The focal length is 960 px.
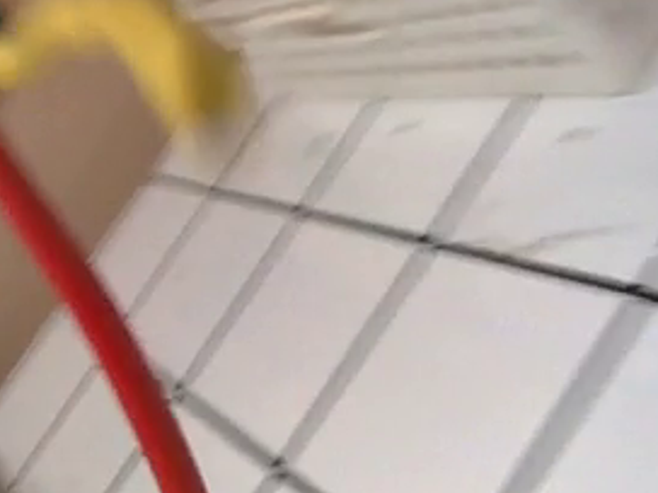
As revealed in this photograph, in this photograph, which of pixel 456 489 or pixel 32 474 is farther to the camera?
pixel 32 474

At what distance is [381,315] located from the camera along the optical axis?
0.356 meters

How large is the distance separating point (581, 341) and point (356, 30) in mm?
164

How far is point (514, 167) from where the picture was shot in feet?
1.156

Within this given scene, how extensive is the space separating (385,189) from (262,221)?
8.6cm

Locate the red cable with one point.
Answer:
[76, 283]

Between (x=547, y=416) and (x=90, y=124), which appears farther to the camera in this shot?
(x=90, y=124)

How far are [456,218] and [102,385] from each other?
0.227m

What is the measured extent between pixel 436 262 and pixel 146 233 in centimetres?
26.5

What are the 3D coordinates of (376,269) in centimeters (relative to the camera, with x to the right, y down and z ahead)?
(1.8, 0.9, 37.6)

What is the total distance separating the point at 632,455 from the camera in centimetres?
24.7

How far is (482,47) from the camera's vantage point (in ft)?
1.148

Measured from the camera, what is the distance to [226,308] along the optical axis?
1.460 feet

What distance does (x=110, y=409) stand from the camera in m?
0.468

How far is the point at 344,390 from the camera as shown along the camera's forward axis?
0.345 meters

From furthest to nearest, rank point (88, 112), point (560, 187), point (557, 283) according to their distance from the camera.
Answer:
point (88, 112) → point (560, 187) → point (557, 283)

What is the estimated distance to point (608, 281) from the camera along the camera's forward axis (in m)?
0.289

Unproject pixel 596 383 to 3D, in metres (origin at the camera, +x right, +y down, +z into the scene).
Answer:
(0.072, 0.038, 0.269)
